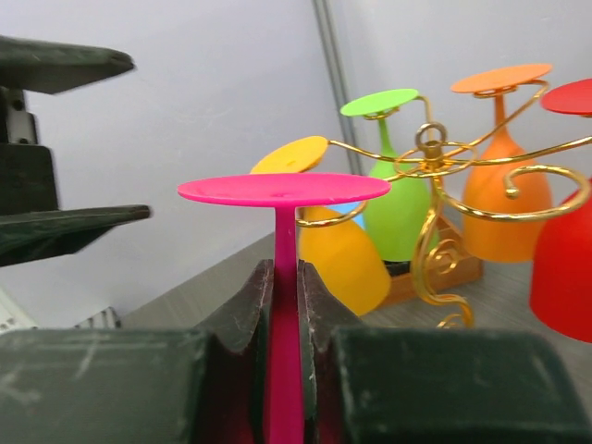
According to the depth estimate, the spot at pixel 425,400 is 3.0cm from the camera.
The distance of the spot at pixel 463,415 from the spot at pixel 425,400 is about 0.3cm.
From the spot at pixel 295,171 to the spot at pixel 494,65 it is 49.5cm.
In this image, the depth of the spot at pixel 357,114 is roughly 33.7cm.
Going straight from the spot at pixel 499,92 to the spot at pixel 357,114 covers 11.8cm.
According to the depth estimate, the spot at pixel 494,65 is 59.4cm from the camera.
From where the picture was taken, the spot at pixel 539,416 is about 2.9cm away.
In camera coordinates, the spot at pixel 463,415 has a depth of 2.9cm.
